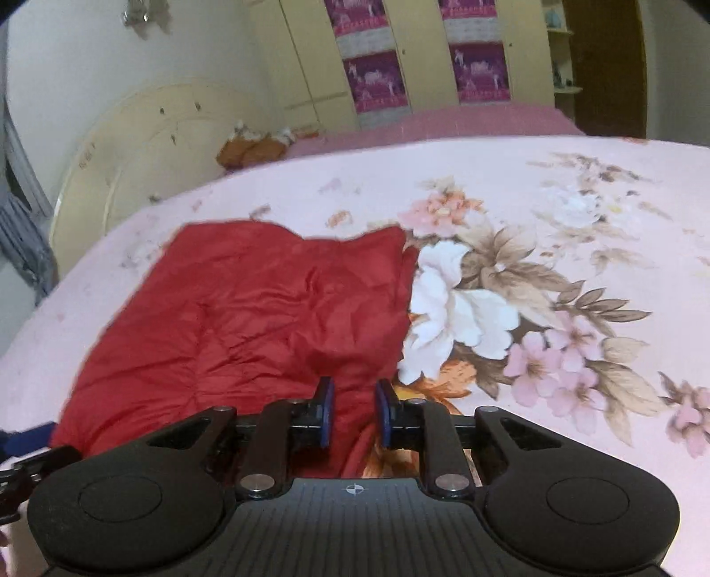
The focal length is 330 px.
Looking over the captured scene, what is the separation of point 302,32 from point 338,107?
62.0 centimetres

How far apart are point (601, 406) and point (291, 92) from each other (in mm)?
2429

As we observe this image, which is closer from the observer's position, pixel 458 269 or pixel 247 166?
pixel 458 269

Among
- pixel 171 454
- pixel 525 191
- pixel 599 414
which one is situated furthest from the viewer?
pixel 525 191

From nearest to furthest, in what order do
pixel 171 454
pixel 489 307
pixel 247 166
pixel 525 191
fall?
pixel 171 454 → pixel 489 307 → pixel 525 191 → pixel 247 166

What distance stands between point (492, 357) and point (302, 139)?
6.204 ft

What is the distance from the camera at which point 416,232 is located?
30.8cm

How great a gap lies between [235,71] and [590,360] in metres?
2.143

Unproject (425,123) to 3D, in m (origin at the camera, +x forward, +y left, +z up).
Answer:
(1.428, -0.324, 0.895)

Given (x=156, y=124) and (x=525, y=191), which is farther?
(x=156, y=124)

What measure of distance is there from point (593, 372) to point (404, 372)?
0.410 ft

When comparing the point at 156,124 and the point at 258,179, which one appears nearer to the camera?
the point at 258,179

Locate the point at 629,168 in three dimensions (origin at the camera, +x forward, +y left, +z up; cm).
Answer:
(31.9, -37.7, 19.4)

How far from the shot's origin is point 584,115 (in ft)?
6.088

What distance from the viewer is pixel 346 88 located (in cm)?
187.7

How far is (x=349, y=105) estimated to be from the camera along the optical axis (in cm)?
196.9

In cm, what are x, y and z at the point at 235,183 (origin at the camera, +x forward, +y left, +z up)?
(55.4, 22.6, 22.6)

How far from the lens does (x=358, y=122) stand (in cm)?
205.1

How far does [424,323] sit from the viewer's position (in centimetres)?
22.1

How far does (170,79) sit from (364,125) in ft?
4.394

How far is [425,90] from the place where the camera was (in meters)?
1.798

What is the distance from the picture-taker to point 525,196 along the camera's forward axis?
0.329 m

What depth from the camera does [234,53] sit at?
1475 mm
